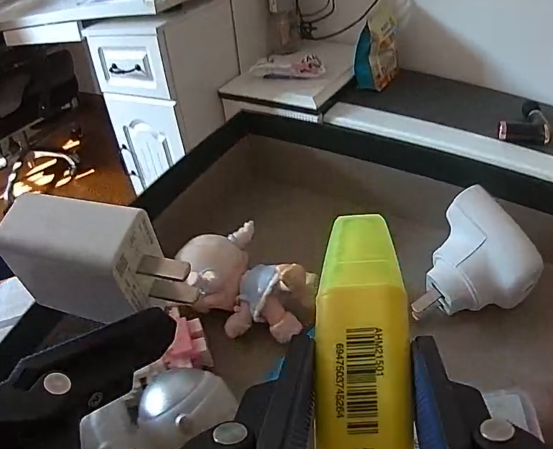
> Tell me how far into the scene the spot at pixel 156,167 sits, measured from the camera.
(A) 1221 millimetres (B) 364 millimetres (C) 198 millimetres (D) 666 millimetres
A
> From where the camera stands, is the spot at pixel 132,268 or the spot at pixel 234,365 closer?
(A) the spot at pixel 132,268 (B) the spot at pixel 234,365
A
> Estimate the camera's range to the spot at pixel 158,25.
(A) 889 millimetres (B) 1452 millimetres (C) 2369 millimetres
A
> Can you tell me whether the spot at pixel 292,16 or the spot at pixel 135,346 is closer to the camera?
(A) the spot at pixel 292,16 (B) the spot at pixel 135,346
B
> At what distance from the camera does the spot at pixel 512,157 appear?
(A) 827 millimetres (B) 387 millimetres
A
